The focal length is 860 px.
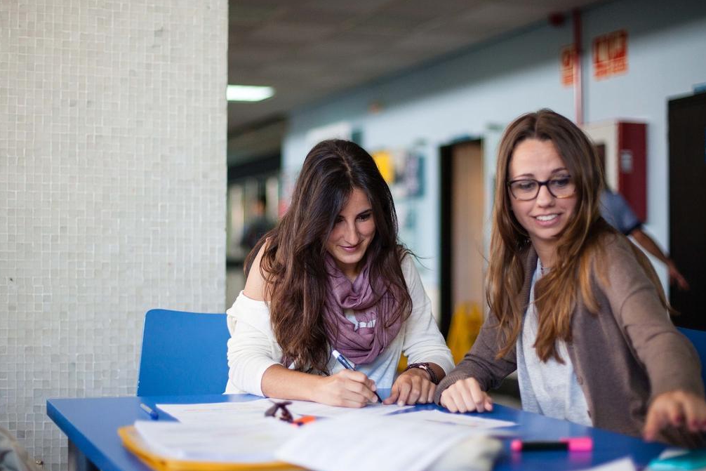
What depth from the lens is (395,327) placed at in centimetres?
207

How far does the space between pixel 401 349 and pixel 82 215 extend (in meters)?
1.09

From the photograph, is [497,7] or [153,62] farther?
[497,7]

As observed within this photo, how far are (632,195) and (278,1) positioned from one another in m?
2.79

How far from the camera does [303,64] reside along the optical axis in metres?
8.36

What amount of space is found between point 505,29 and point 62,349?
5238mm

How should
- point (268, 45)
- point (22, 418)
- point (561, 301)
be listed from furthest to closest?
point (268, 45), point (22, 418), point (561, 301)

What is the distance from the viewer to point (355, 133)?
32.3 feet

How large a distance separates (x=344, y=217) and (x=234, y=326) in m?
0.37

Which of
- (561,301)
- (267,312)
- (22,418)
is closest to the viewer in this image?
(561,301)

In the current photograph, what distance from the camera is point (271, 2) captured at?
6154 millimetres

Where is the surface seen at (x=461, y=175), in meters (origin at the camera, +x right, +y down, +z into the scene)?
(1.02, -0.56, 8.12)

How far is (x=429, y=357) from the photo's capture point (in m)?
2.07

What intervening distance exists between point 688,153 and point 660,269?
2.57ft

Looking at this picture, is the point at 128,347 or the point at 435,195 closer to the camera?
the point at 128,347

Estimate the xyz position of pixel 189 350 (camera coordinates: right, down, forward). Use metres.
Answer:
(-0.42, 0.29, 2.19)

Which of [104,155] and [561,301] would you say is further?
[104,155]

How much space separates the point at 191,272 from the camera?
273cm

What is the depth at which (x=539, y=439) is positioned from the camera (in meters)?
1.28

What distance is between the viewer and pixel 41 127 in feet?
8.36

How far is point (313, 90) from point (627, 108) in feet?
15.2

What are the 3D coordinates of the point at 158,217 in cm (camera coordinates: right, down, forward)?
(-61, -6, 268)

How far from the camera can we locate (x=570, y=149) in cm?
169
